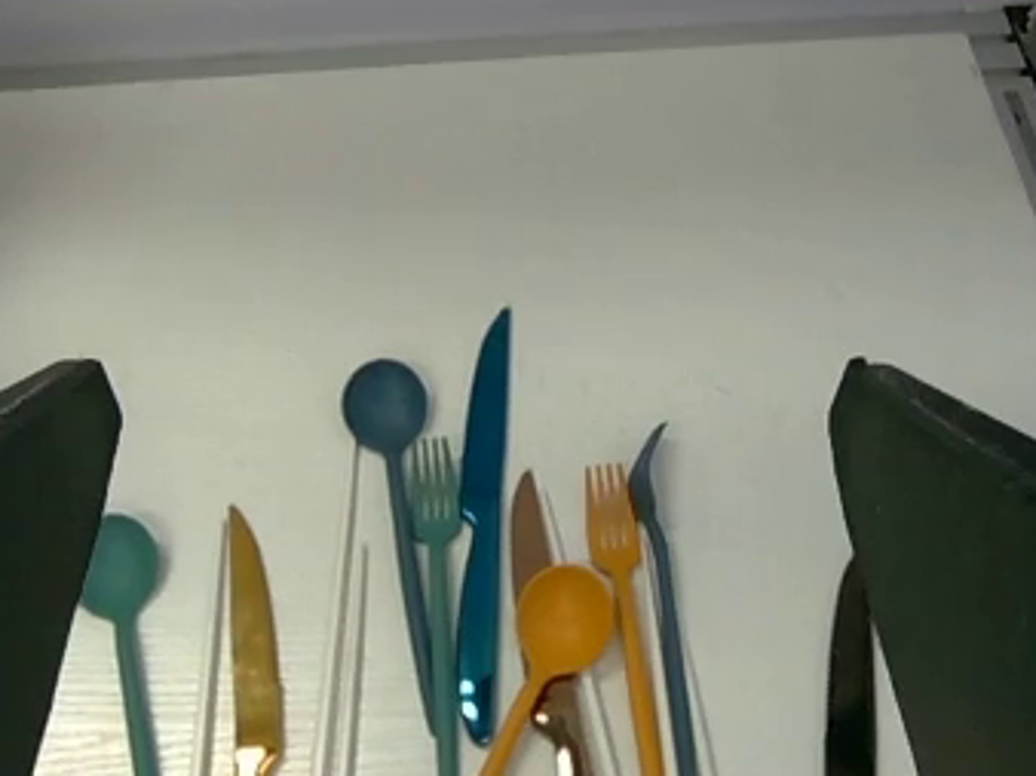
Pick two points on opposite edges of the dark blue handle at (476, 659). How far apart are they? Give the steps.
Physical size: about 9.5 cm
Endpoints: (473, 737), (482, 516)
Size in the image = sqrt((482 - 473)^2 + (737 - 516)^2) = 221 px
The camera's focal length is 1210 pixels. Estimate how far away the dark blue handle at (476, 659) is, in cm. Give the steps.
Depth = focal length * physical size / size in the image = 1210 * 9.5 / 221 = 52.0 cm
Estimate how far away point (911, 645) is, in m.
0.121
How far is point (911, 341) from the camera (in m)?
0.596
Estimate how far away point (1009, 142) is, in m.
0.690
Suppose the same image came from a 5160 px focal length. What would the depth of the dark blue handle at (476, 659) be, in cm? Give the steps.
Depth = focal length * physical size / size in the image = 5160 * 9.5 / 221 = 221.8 cm
